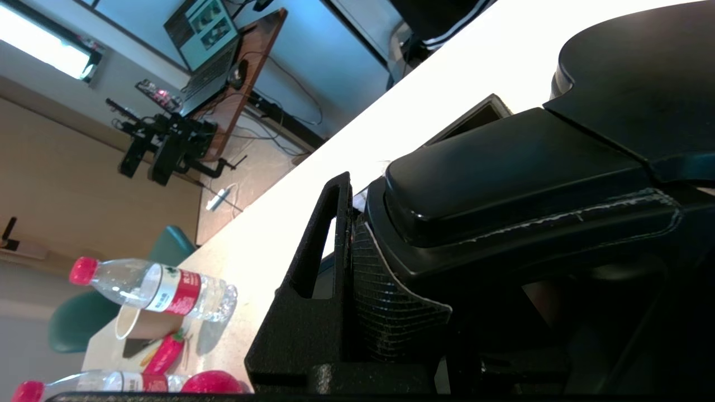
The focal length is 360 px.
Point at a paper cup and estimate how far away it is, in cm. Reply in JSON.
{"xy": [140, 324], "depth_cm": 56.2}
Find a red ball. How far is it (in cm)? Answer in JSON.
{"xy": [214, 381], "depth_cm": 43.6}
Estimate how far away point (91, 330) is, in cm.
119.6
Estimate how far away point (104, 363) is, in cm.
78.4
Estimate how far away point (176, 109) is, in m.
0.996
